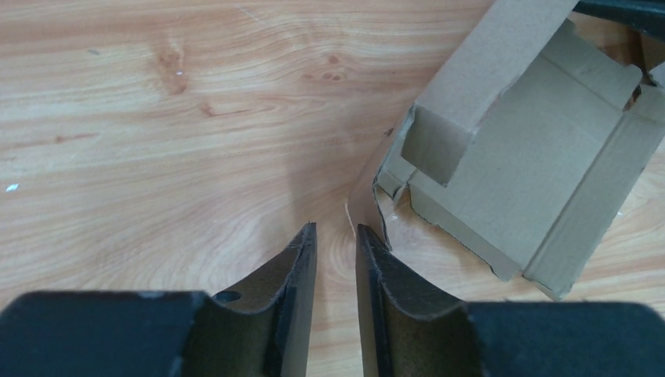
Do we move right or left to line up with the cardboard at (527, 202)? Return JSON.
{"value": "right"}
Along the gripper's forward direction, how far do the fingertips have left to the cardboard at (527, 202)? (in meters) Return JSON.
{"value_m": 0.043}
